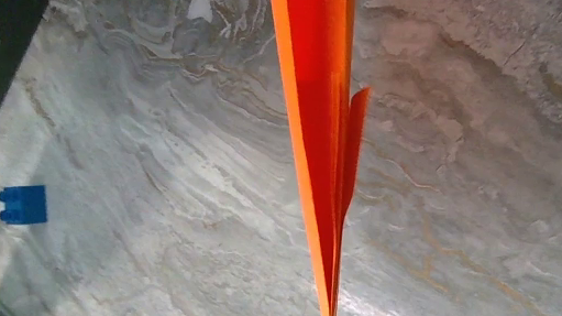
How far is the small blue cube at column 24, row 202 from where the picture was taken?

34.6 centimeters

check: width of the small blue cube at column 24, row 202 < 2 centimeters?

no

